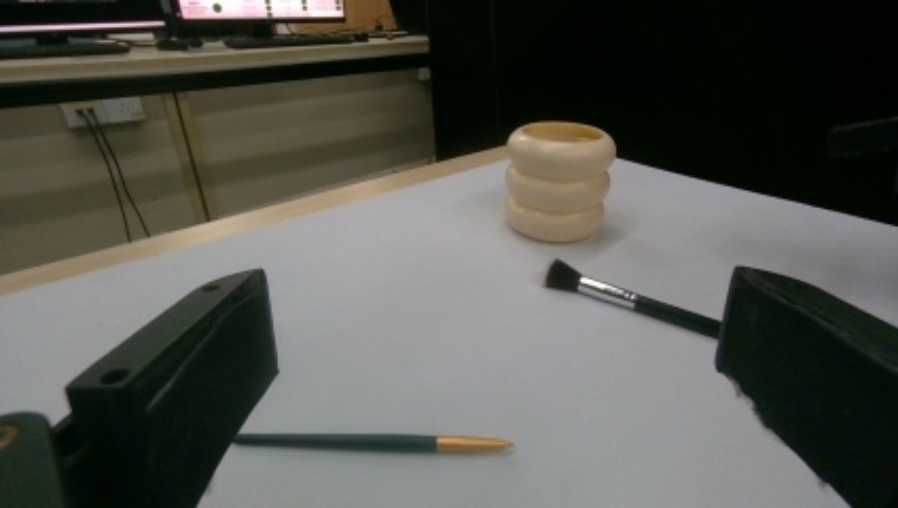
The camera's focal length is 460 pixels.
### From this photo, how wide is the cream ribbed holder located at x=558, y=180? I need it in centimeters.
about 9.5 cm

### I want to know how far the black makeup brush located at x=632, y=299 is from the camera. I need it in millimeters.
about 350 mm

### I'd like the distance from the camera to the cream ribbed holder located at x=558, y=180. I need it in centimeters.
about 41.7 cm

